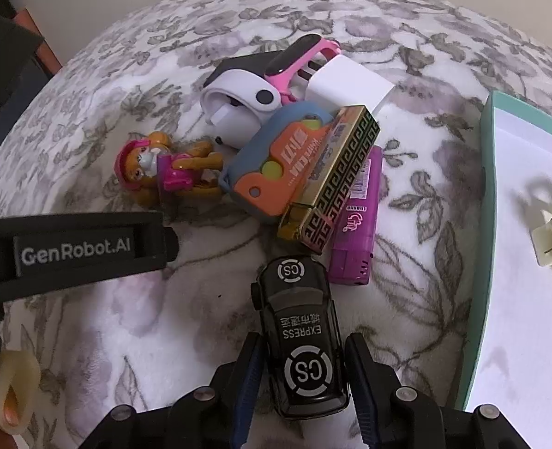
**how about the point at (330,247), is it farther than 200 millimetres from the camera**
no

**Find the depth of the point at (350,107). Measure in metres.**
around 0.141 metres

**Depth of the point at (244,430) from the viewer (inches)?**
around 2.6 inches

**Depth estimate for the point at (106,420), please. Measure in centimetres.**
around 5.6 centimetres

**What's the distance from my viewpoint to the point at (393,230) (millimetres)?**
around 134 millimetres

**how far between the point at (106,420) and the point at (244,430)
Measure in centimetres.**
around 4.2 centimetres

